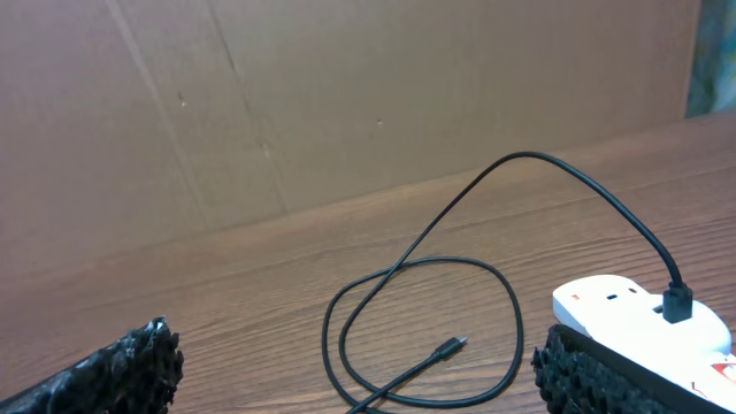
**Question:** you're the gripper. is the black plug at (679, 294) less than 0.5 metres from your fingertips?
**Answer:** Yep.

